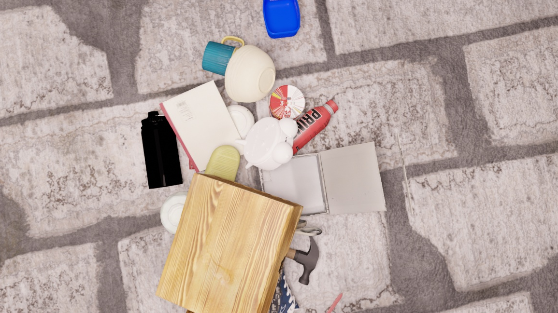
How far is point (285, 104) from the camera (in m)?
1.097
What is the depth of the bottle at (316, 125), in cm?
116.4
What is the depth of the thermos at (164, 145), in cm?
114.1
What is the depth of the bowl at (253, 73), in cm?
112.1
